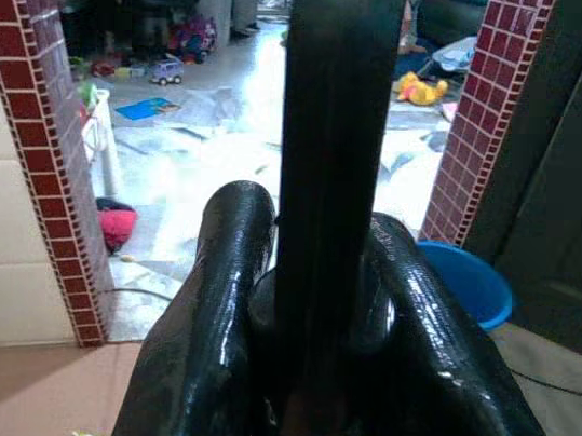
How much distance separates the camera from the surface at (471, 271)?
About 99.0 cm.
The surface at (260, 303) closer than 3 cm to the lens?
No.
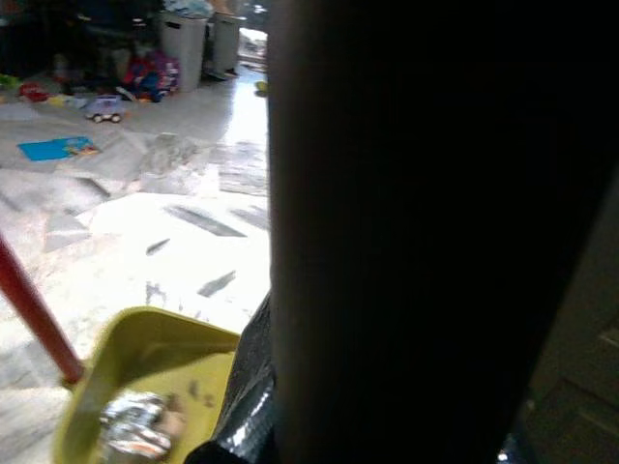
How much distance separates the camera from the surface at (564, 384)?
About 44.3 cm.
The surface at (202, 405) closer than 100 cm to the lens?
Yes.
